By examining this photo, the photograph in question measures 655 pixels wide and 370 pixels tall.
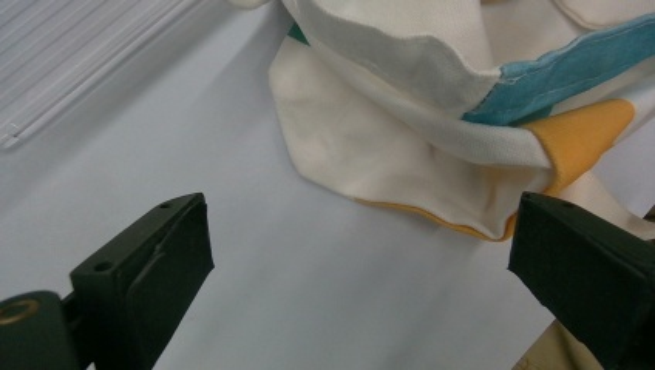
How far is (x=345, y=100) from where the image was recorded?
0.166 meters

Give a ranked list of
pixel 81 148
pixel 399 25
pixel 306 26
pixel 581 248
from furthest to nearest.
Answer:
pixel 81 148 → pixel 399 25 → pixel 306 26 → pixel 581 248

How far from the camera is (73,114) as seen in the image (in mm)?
165

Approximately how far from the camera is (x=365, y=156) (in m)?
0.170

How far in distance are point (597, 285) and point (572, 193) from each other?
113 mm

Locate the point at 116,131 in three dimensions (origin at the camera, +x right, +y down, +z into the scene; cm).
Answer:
(-10.6, -2.7, 16.7)

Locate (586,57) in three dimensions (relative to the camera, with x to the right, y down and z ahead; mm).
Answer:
(81, -40, 104)

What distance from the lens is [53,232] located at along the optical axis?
16.2cm

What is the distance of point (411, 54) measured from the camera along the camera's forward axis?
0.334 feet

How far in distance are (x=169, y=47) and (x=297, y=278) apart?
0.448 feet

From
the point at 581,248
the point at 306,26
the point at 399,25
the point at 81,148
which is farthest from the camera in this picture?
the point at 81,148

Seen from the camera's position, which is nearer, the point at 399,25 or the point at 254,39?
the point at 399,25

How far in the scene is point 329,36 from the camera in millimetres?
110

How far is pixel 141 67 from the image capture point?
17.0 cm

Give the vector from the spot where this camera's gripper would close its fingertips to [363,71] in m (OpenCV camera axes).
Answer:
(0.005, -0.052, 0.018)

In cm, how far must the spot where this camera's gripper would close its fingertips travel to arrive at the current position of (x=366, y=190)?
6.0

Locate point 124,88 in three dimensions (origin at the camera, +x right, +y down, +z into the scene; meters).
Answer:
(-0.103, -0.049, 0.169)

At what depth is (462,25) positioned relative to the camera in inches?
5.18

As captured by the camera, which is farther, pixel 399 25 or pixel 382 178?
pixel 382 178

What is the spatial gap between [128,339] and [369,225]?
0.428 feet

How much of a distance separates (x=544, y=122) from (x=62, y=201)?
21.3 cm

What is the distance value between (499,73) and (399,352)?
0.145 meters

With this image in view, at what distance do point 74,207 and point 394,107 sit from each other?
6.29 inches

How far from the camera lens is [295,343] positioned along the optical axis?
17.0 centimetres

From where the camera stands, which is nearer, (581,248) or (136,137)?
(581,248)

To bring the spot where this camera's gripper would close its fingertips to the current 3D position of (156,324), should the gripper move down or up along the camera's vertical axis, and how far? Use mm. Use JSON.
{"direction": "down", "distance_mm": 21}

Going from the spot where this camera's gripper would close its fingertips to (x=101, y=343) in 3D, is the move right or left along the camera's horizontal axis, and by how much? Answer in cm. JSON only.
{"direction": "left", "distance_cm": 5.1}
